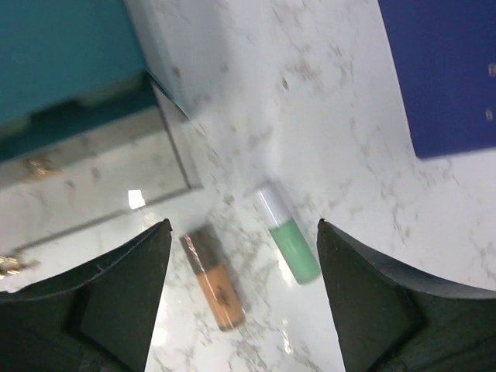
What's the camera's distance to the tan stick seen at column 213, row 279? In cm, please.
Roughly 32.8 cm.

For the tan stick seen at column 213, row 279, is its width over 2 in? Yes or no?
No

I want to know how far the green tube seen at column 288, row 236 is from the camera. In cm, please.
32.9 cm, roughly.

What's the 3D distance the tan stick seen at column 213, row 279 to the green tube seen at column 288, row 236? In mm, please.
~94 mm

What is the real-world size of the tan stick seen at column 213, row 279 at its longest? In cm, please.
11.5 cm.

